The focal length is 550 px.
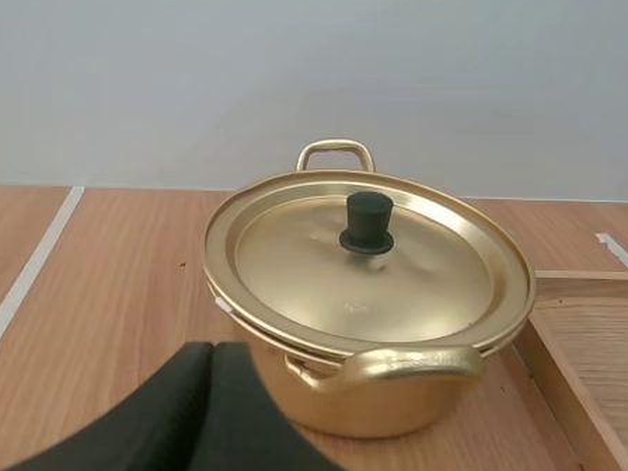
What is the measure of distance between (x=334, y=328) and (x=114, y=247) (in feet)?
0.749

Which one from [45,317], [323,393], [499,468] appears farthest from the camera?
[45,317]

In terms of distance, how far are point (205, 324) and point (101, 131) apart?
0.696 feet

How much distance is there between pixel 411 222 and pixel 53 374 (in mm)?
218

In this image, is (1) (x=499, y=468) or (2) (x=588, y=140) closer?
(1) (x=499, y=468)

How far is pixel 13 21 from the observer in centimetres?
39.1

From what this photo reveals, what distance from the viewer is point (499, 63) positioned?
0.443 meters

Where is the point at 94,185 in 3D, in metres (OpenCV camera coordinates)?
(-0.197, -0.045, 0.475)

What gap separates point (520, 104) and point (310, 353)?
1.101 feet

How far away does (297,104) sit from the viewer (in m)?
0.448

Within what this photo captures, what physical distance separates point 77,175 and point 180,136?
0.102 m

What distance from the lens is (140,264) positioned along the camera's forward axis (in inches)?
15.10

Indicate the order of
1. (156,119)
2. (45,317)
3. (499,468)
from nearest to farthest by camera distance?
1. (499,468)
2. (45,317)
3. (156,119)

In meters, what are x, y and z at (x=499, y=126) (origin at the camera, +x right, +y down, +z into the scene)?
(0.158, -0.093, 0.476)

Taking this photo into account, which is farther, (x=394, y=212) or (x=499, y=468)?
(x=394, y=212)

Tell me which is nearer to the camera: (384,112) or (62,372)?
(62,372)

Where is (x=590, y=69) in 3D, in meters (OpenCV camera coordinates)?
(0.223, -0.135, 0.452)

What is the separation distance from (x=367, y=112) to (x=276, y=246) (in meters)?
0.213

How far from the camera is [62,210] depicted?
43.6 cm

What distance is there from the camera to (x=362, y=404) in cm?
24.5

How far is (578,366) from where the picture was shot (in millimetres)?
320

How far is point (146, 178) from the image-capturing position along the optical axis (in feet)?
1.560

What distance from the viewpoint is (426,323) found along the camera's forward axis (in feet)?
0.800
